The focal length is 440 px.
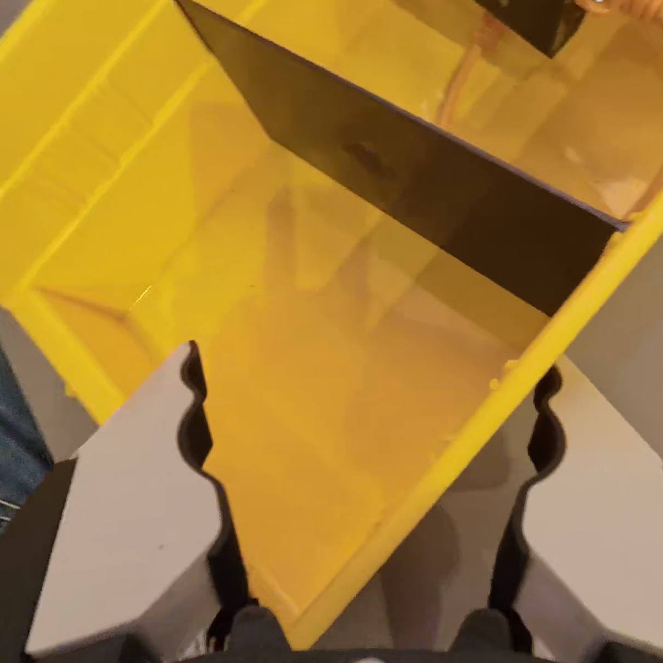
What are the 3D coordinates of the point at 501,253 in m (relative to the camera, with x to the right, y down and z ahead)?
(0.060, -0.026, 0.153)

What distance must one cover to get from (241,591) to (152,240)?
0.189m

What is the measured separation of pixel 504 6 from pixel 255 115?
0.367 ft

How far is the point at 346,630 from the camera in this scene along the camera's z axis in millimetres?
162

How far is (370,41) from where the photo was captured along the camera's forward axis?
23.6 centimetres

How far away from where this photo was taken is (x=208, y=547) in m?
0.067

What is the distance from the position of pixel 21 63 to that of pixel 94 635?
18.4 centimetres

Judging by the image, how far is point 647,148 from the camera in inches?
6.96

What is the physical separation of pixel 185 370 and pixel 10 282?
0.424 ft

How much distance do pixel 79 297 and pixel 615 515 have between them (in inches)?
8.99

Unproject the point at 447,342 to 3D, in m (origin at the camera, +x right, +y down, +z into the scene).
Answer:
(0.049, 0.006, 0.180)

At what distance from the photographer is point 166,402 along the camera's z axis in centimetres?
10.2

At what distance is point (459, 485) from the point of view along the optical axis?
0.167m

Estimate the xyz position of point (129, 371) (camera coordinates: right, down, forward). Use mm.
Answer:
(-84, 19, 195)

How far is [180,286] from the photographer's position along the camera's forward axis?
234 millimetres

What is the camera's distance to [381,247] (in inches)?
7.97

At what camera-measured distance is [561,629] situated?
0.058 m

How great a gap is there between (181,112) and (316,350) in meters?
0.114
